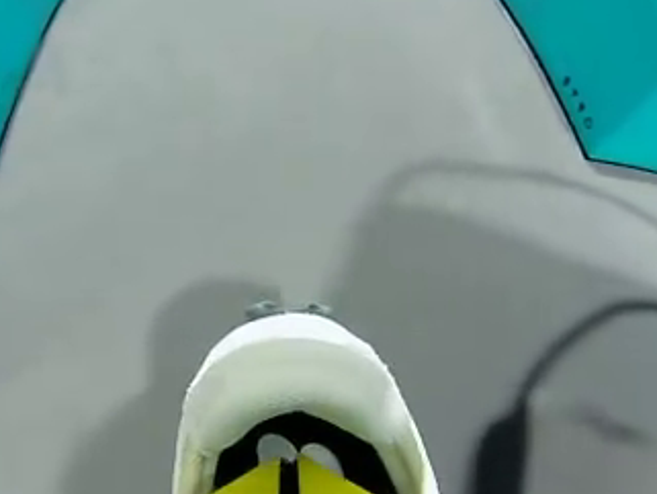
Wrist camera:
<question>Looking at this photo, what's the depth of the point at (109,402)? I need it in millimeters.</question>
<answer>Maybe 177 mm.</answer>
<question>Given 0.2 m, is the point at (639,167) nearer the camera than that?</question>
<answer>nope</answer>
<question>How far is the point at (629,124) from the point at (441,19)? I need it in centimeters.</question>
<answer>Straight line: 16.9 cm.</answer>
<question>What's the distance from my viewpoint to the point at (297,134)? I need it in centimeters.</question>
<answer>I'd estimate 24.9 cm.</answer>
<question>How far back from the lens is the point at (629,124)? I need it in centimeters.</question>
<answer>It's roughly 23.3 cm from the lens.</answer>
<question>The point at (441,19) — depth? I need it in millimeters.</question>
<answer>Depth: 317 mm.</answer>
